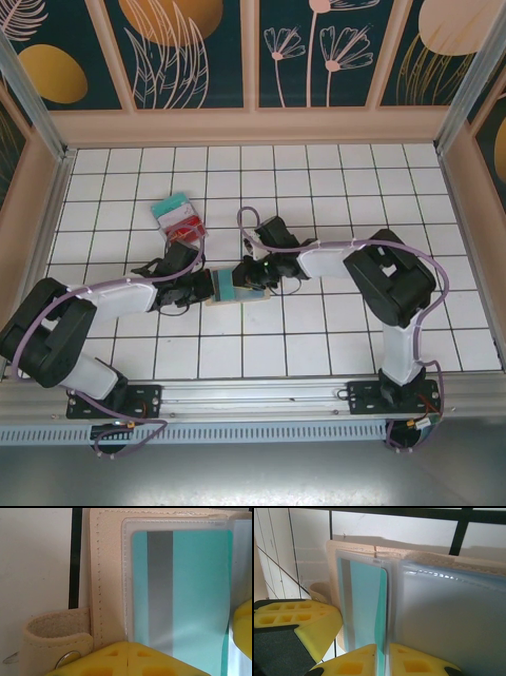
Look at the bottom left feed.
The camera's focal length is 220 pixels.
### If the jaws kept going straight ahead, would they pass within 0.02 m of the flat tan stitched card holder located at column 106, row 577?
Nope

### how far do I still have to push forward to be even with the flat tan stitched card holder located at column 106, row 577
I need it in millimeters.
Roughly 7 mm

